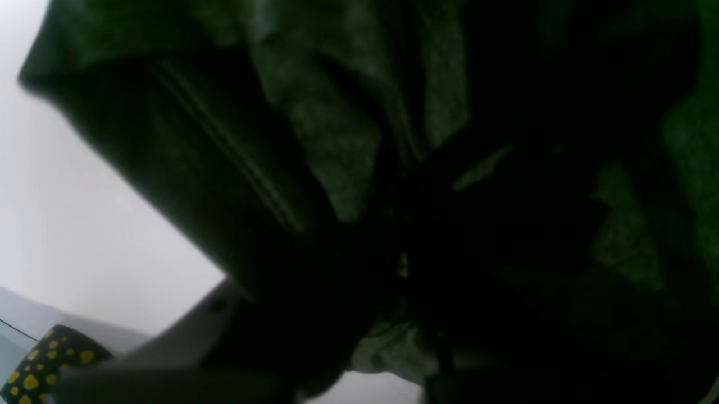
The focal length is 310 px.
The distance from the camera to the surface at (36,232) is 19.8cm.
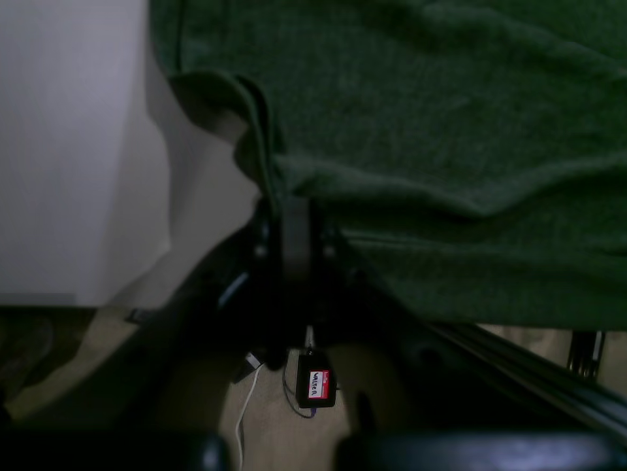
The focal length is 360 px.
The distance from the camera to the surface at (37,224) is 13.3cm.
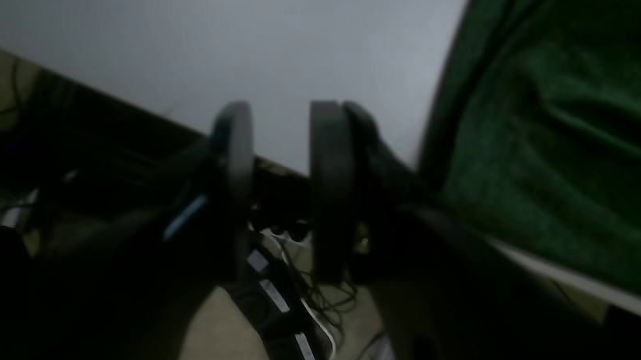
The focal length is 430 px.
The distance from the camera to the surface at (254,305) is 87.1cm.
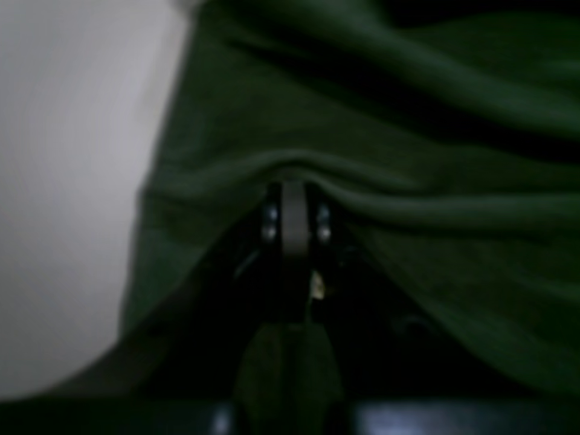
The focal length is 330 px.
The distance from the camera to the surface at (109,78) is 13.5cm.
